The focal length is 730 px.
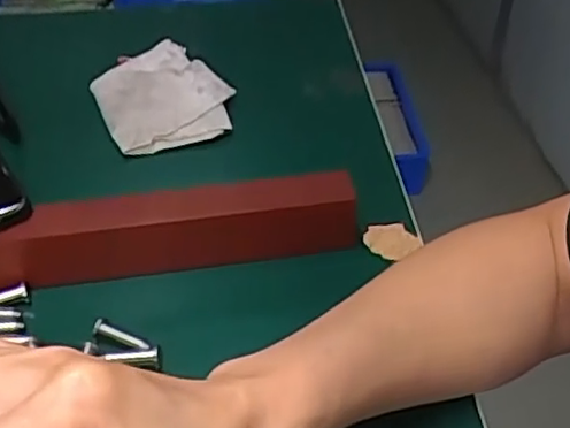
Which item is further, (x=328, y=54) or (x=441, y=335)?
(x=328, y=54)

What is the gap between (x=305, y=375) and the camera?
0.260m

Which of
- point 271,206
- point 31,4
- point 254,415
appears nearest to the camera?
point 254,415

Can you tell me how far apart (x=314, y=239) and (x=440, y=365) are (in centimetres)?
12.6

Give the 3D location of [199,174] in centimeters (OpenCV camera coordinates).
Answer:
(-5.8, -2.7, 49.5)

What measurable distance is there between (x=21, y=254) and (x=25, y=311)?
0.106 feet

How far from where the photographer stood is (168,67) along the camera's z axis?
0.539m

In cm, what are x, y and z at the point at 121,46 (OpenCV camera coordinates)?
(-15.1, -15.4, 67.1)

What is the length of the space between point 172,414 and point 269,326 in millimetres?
169

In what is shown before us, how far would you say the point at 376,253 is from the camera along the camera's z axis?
0.414 m

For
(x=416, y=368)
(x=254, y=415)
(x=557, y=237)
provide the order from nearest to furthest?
(x=254, y=415) → (x=416, y=368) → (x=557, y=237)

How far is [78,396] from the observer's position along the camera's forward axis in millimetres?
199

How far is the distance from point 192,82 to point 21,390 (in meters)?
0.337

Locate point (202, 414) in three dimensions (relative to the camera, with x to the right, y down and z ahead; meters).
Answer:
(-0.025, 0.062, 0.225)

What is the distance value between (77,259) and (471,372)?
0.211 m

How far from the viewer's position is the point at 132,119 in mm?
498

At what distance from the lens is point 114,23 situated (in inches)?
25.27

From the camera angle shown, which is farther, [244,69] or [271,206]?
[244,69]

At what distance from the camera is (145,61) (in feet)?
1.782

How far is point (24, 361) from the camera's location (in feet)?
0.710

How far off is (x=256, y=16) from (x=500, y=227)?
1.199ft

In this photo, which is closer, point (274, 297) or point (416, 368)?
point (416, 368)

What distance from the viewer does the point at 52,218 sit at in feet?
1.260
